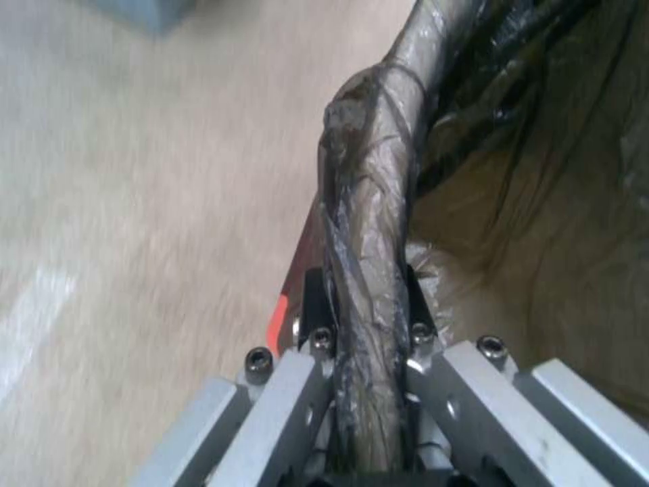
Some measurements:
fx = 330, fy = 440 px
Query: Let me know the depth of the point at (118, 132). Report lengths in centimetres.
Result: 45.5 cm
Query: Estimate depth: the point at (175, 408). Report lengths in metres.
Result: 0.347 m
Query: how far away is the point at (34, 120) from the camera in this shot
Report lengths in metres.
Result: 0.436 m
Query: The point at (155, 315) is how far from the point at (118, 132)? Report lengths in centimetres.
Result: 20.9 cm
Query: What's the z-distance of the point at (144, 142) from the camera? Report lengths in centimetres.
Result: 46.1 cm
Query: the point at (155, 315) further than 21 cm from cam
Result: Yes
